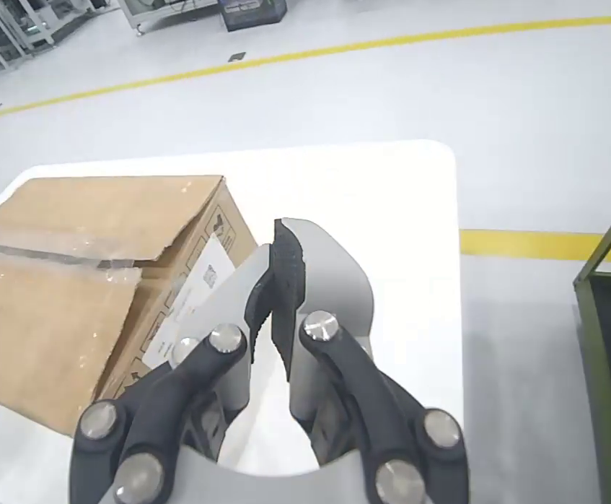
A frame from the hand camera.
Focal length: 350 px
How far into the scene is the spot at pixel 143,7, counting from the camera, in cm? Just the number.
302.7
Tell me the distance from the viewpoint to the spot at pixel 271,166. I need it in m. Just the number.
0.577
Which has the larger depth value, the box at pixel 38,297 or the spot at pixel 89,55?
spot at pixel 89,55
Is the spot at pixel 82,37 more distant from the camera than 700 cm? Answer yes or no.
no
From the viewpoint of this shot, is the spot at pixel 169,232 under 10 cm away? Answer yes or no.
no
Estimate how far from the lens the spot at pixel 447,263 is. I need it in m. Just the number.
0.404
